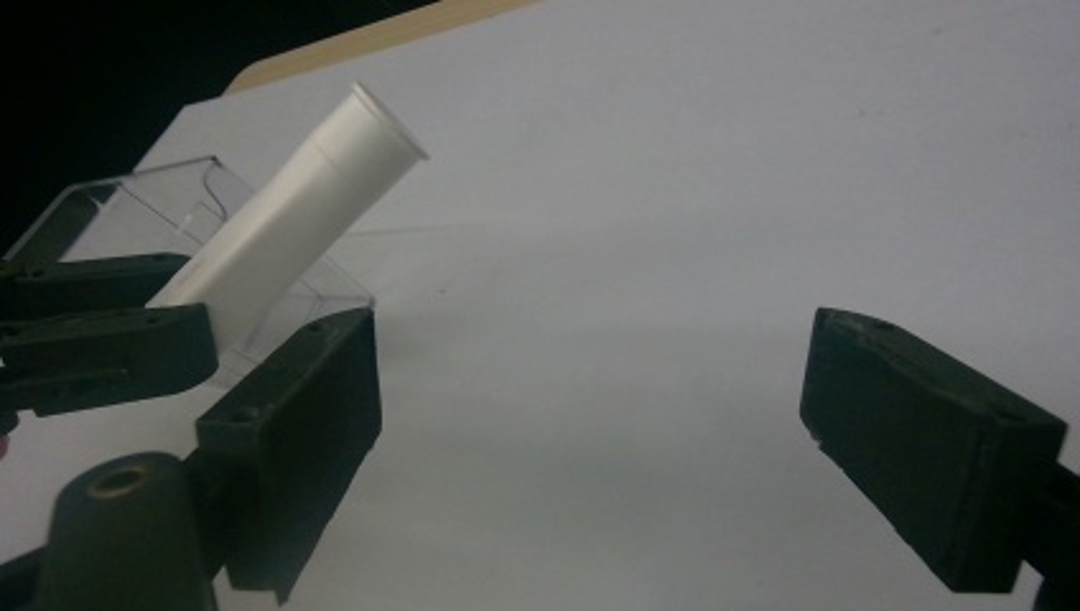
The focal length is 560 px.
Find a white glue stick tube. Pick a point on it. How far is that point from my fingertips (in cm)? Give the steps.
Where the fingertips would meet: pixel (582, 337), depth: about 11.2 cm
White glue stick tube: pixel (357, 154), depth: about 14.7 cm
Ahead = object depth - fingertip depth = 14.7 - 11.2 = 3.5 cm
Right of the fingertips: about -5.7 cm
Down from the fingertips: about -4.7 cm
Total distance = sqrt(ahead^2 + right^2 + down^2) = sqrt(3.5^2 + (-5.7)^2 + (-4.7)^2) = 8.2 cm
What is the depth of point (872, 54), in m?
0.236
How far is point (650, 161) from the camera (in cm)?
25.6
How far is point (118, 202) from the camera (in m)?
0.262
